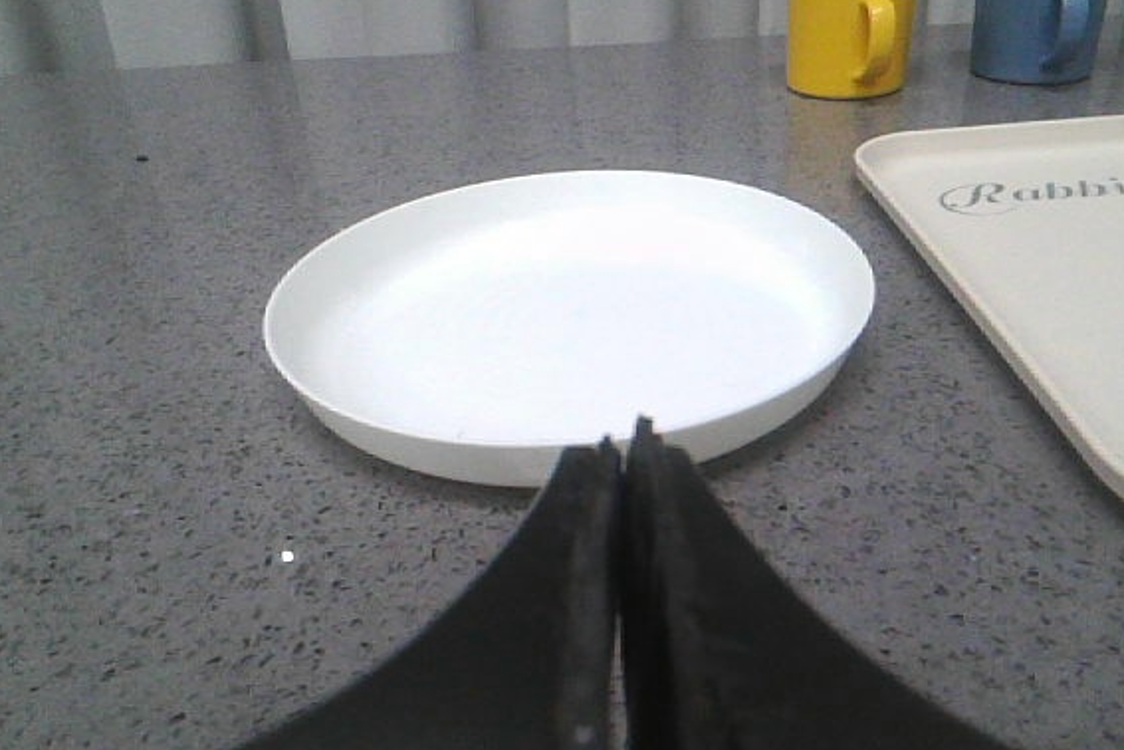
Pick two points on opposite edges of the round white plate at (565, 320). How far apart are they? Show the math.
True span ≈ 17.4 cm
Edge pixels: (275, 370), (875, 278)
Span in the image = √((875 - 275)² + (370 - 278)²) = 607 px
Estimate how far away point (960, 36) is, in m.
0.689
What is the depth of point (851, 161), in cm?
45.9
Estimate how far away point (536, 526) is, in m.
0.097
